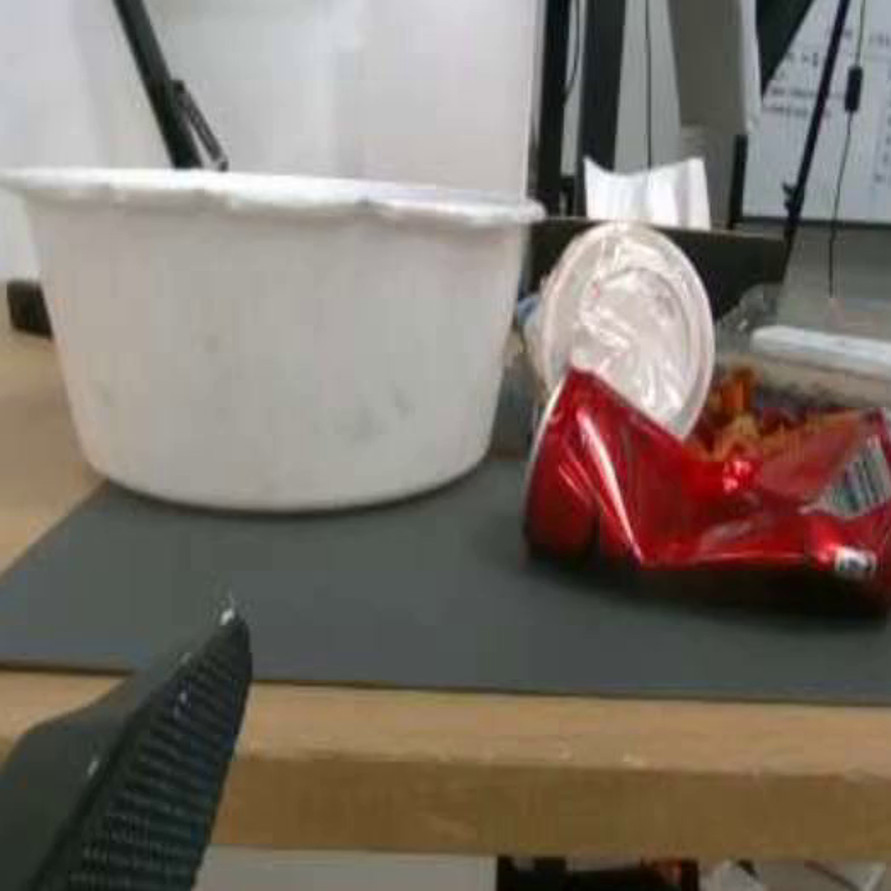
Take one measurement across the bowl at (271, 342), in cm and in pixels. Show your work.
True span ~ 17.7 cm
Endpoints: (54, 330), (502, 356)
Apparent span = sqrt((502 - 54)**2 + (356 - 330)**2) = 449 px
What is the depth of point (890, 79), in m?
2.44
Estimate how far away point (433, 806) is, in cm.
20.5
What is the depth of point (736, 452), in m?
0.39
